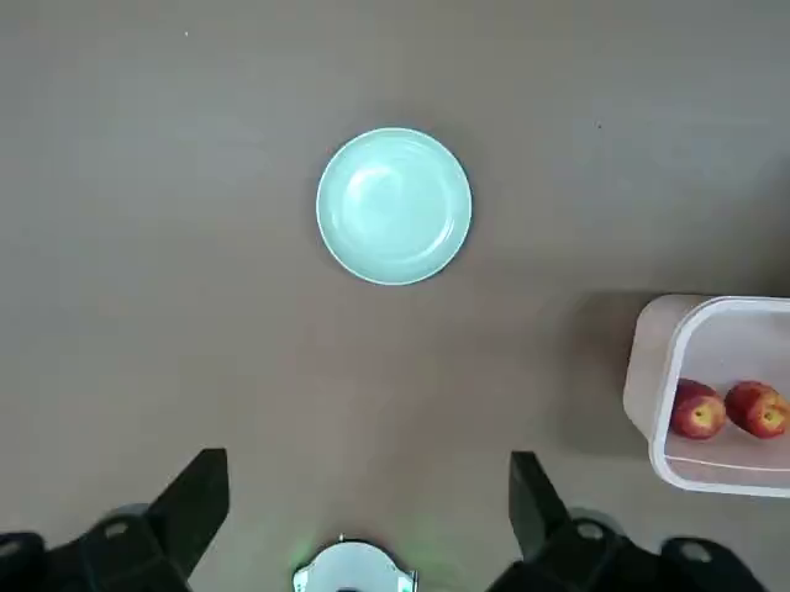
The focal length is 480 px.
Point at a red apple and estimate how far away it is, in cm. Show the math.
Pixel: (698, 418)
Opposite edges: (694, 437), (704, 385)
Apparent size = √((704 − 694)² + (437 − 385)²) = 53 px
Real size ≈ 7.1 cm
Distance from the camera = focal length × real size ÷ apparent size = 480 × 7.1 ÷ 53 = 64.3 cm
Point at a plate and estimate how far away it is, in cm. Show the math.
Pixel: (393, 204)
Opposite edges: (393, 128), (393, 284)
Apparent size = 284 − 128 = 156 px
Real size ≈ 19.9 cm
Distance from the camera = focal length × real size ÷ apparent size = 480 × 19.9 ÷ 156 = 61.2 cm
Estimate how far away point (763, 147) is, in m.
0.620
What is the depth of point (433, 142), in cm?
60.1
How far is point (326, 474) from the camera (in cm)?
72.4
